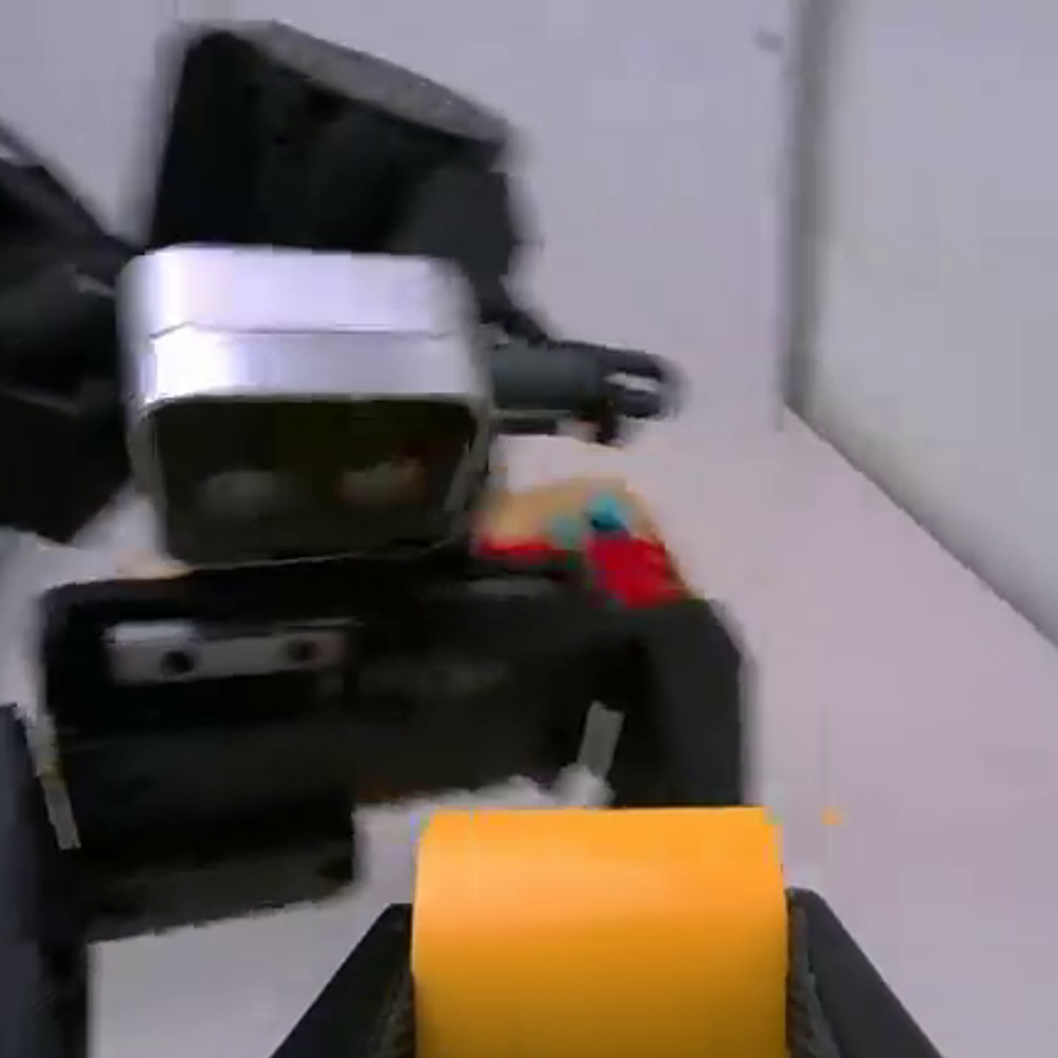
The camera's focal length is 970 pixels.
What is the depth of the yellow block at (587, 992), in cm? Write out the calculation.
Real span: about 2.9 cm
Opposite edges: (413, 992), (786, 992)
Apparent span = 786 - 413 = 373 px
Depth = focal length * real span / apparent span = 970 * 2.9 / 373 = 7.5 cm
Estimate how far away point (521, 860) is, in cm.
8.0
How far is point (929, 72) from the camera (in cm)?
64.4
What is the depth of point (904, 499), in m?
0.77
